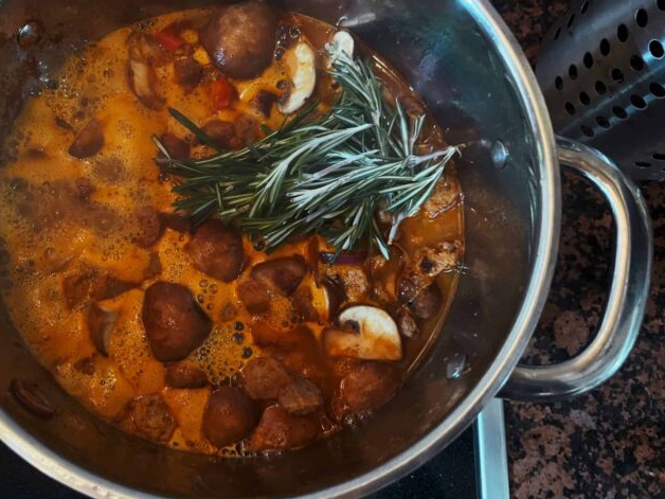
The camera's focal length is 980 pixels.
Input: The pot handle near x=618, y=291 or the rosemary sprig: which one is farther away from the camera?
Output: the rosemary sprig
Input: Longest visible extent of the white mushroom slice near x=363, y=335, in millimeters? No need to be exact.
Output: 37mm
Input: I need the actual distance from the white mushroom slice near x=363, y=335 to the pot handle near x=618, y=291, not the on-screen one. (Unit: millimeters) No need to be exact.
Output: 126mm
Input: depth of the white mushroom slice near x=363, y=335
(Unit: millimeters) No need to be exact.
Output: 479mm
